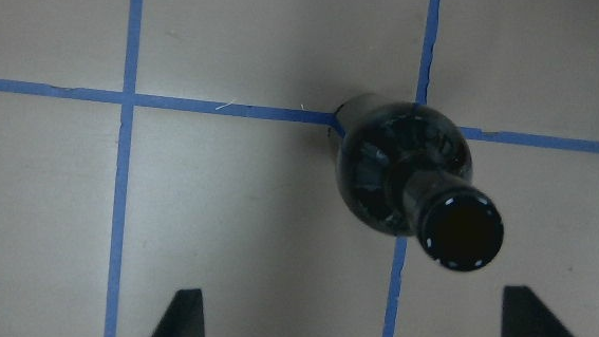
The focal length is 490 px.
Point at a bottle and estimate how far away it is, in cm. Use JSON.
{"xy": [400, 153], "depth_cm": 24.2}
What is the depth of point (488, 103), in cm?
41.2
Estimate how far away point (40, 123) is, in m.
0.404
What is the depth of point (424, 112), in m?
0.262
